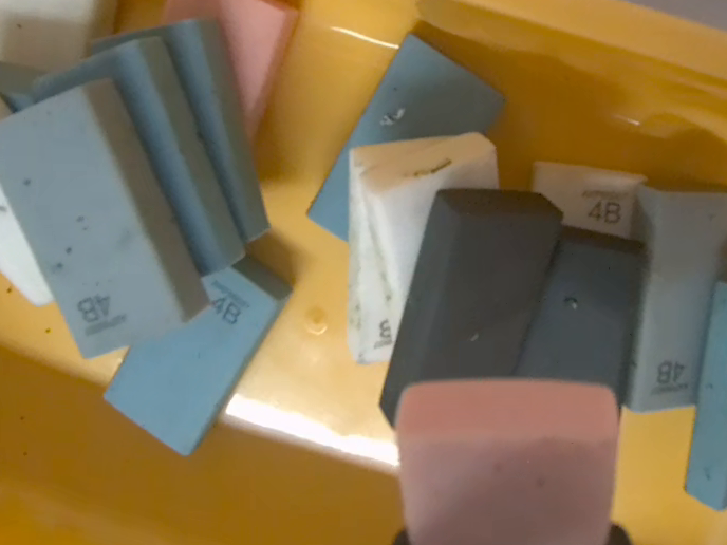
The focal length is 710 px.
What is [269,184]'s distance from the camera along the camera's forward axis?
0.173 meters

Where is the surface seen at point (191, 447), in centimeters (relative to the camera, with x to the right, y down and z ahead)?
(-3.7, 3.6, 18.6)

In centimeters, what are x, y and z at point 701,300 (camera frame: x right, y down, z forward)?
(7.0, 0.6, 14.0)

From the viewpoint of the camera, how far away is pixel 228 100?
15.2 centimetres

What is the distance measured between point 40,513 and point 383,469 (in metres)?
0.089

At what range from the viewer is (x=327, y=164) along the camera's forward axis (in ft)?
0.548

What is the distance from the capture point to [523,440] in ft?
0.266

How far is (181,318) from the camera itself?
0.467ft

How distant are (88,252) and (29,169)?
1.7cm

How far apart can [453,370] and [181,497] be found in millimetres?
98

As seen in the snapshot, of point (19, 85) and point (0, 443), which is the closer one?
point (19, 85)

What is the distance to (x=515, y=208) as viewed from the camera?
0.410ft

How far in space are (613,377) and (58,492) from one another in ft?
0.485

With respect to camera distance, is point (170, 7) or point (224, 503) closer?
point (170, 7)

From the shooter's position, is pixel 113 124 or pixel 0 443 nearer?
pixel 113 124

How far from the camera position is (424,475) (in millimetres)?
84

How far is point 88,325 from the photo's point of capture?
0.149 meters

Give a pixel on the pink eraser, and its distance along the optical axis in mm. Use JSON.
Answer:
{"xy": [502, 483], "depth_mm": 83}
